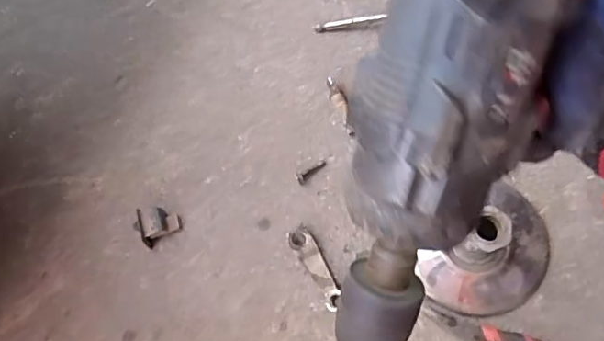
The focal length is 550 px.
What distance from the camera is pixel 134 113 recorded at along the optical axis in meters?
0.62

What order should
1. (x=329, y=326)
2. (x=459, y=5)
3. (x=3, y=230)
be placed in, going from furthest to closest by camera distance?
(x=3, y=230), (x=329, y=326), (x=459, y=5)

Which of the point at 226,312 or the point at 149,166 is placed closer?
the point at 226,312

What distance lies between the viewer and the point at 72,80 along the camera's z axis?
63.4 centimetres

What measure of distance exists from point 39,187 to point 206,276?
21.2 centimetres

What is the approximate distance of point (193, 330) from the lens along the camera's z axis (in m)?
0.54

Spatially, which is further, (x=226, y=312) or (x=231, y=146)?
(x=231, y=146)

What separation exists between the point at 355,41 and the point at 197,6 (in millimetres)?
195

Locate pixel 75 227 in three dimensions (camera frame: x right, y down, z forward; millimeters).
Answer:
(-241, 61, 582)

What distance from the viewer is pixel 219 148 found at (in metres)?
0.60

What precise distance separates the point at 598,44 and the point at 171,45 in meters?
0.52

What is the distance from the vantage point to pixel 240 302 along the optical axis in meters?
0.54

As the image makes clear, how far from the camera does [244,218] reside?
0.57 meters

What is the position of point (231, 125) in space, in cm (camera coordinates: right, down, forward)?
(-7.8, -5.0, 60.4)

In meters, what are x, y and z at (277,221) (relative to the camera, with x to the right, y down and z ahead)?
(-0.025, 0.052, 0.564)

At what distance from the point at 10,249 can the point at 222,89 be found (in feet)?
0.93

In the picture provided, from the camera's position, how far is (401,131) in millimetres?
201

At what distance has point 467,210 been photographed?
20.9 centimetres

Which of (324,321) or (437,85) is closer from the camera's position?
(437,85)

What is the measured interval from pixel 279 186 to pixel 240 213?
0.05 meters

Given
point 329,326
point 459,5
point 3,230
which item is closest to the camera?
point 459,5

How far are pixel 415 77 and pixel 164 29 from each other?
0.51 meters

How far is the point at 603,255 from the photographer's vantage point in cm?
51.7
